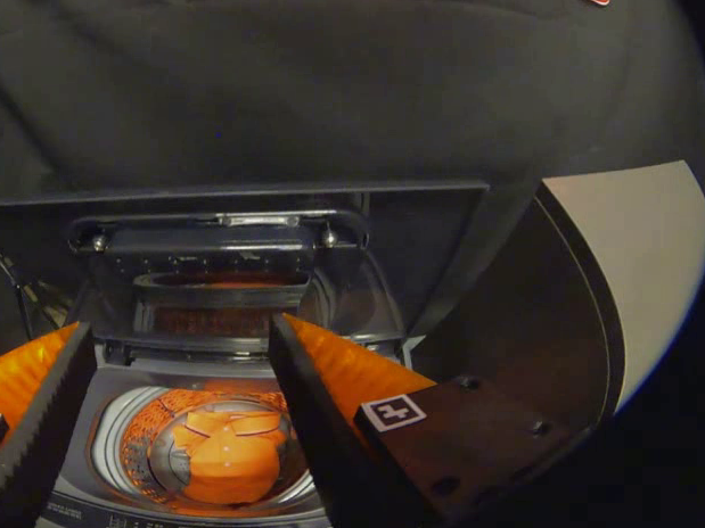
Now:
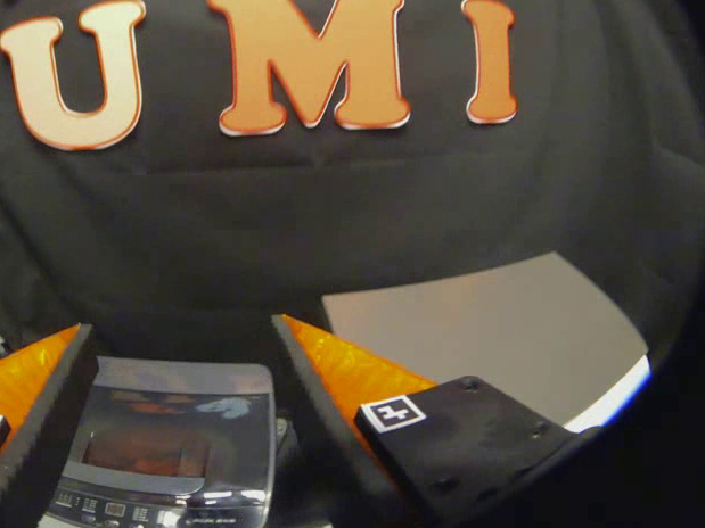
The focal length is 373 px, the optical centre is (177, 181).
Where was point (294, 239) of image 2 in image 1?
[400, 105]
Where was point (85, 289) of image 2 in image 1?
[113, 177]
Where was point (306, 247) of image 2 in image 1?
[414, 117]
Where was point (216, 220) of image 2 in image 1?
[297, 73]
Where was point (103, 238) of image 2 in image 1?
[129, 110]
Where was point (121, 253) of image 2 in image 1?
[157, 129]
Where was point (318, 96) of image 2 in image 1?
out of view
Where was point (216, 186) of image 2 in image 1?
[297, 22]
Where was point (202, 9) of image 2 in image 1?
out of view
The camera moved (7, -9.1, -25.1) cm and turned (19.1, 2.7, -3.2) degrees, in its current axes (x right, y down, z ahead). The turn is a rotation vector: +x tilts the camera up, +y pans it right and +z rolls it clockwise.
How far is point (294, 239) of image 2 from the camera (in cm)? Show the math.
Same point in image 1: (400, 105)
Lens distortion: too large to triangulate
Estimated depth ≈ 77.9 cm
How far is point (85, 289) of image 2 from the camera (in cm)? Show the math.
Same point in image 1: (113, 177)
Lens distortion: too large to triangulate
Estimated depth ≈ 92.5 cm
